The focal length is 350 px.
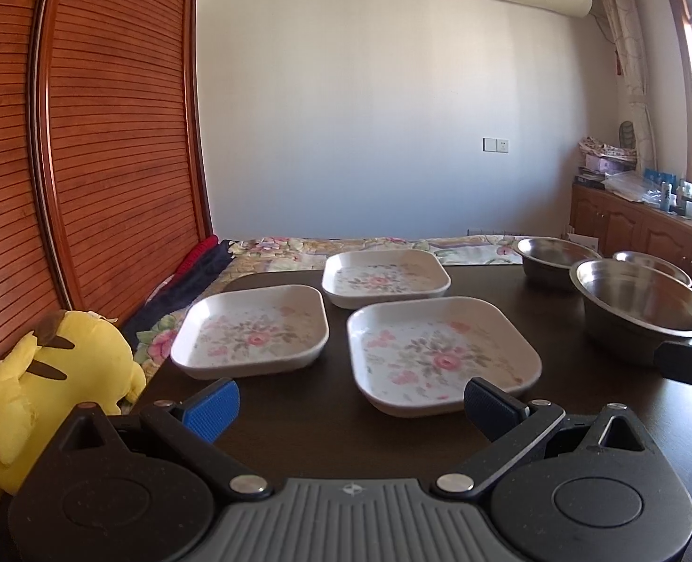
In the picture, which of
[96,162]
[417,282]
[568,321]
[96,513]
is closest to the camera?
[96,513]

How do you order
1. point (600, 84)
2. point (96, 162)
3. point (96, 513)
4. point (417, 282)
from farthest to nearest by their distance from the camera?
point (600, 84)
point (96, 162)
point (417, 282)
point (96, 513)

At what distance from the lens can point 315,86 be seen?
1.912m

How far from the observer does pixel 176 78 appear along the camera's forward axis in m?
0.983

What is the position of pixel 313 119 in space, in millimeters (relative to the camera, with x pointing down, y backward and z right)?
(-992, -1990, -202)

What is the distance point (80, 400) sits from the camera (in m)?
0.441

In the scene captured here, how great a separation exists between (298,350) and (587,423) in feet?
0.852

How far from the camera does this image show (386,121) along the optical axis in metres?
1.963

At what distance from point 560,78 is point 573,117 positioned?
281 mm

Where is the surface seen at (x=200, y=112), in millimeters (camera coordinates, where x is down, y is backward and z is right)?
(-1125, -1990, -964)

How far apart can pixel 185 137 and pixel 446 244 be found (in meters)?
1.114

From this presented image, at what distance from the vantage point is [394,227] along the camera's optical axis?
219.8 cm

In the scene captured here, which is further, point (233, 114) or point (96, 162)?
point (233, 114)

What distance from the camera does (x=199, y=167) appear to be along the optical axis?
1197 millimetres

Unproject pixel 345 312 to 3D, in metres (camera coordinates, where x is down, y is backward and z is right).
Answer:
(0.035, -0.378, -0.001)

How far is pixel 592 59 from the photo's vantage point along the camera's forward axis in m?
1.588

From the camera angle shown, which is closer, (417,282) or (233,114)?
(417,282)

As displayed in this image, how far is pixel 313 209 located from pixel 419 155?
0.744m

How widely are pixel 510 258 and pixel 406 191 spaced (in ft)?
3.289

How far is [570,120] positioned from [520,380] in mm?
2367

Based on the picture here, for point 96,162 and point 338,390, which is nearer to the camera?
point 338,390

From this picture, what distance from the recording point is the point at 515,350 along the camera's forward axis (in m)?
0.265

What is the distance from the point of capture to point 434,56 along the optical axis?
1783 mm
